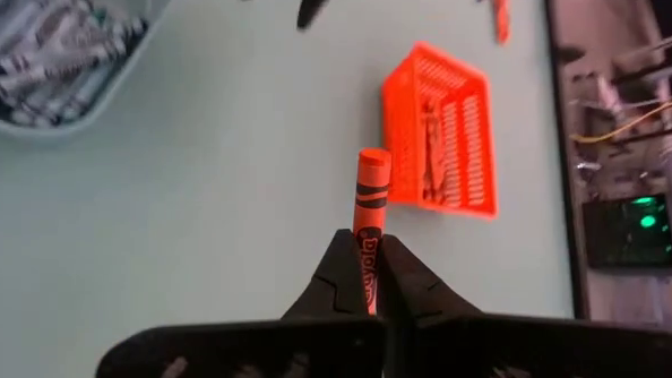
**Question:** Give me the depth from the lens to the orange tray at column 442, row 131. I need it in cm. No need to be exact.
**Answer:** Somewhere near 41 centimetres.

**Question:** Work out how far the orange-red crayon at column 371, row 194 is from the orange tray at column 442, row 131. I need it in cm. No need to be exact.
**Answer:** It comes to 34 centimetres.

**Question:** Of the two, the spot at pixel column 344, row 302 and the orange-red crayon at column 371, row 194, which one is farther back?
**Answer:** Looks like the orange-red crayon at column 371, row 194.

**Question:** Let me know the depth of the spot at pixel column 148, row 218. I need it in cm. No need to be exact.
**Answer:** 22 centimetres, roughly.

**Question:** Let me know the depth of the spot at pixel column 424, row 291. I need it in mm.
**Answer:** The camera is 70 millimetres from the spot at pixel column 424, row 291.

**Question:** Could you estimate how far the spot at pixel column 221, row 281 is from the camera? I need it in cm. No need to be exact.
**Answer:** 24 centimetres.

